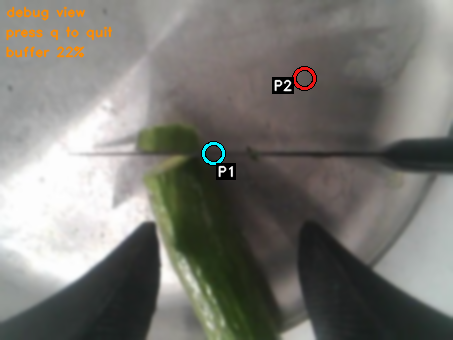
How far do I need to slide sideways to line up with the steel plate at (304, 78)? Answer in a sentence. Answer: It's 32mm to the right.
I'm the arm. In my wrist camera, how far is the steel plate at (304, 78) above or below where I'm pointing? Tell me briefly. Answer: 50mm up in the tool frame.
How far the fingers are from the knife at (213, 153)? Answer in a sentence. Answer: It measures 44mm.
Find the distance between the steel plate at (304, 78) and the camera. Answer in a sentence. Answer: It's 146mm away.
